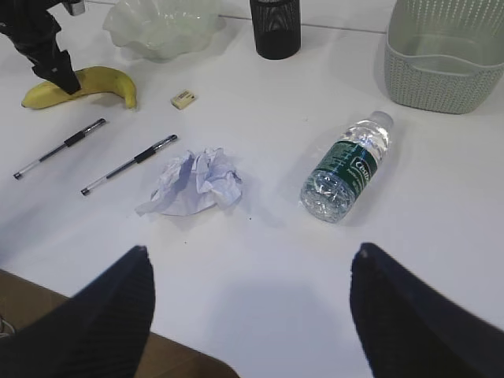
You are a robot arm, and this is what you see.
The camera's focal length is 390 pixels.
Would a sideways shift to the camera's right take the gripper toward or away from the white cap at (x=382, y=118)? Toward
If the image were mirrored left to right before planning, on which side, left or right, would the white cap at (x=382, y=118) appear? Left
